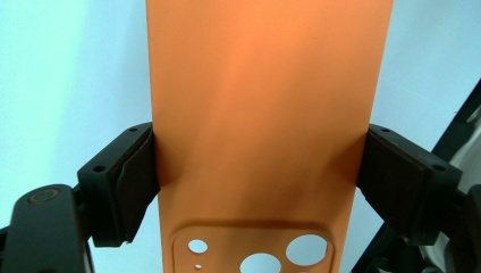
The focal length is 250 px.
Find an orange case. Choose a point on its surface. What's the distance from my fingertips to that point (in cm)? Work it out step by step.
Where the fingertips would meet: at (262, 140), depth ≈ 11.2 cm
Orange case: at (264, 65), depth ≈ 7.3 cm
Ahead = object depth − fingertip depth = 7.3 − 11.2 = -3.9 cm
Right of the fingertips ≈ -0.3 cm
Down from the fingertips ≈ -2.3 cm
Straight-line distance = √(ahead² + right² + down²) = √((-3.9)² + (-0.3)² + (-2.3)²) = 4.5 cm
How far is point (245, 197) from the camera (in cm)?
8.7
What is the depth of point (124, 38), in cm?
18.1
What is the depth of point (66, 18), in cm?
17.7
